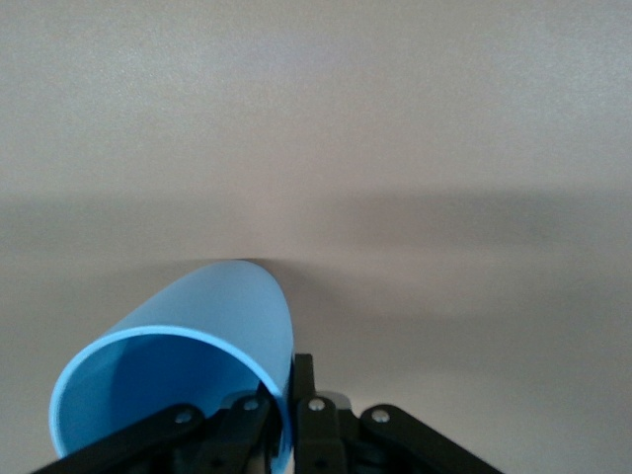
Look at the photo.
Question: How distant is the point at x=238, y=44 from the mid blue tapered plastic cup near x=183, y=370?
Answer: 16.4cm

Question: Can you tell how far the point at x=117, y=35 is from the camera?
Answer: 18.9cm

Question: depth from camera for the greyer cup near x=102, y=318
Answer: not in frame

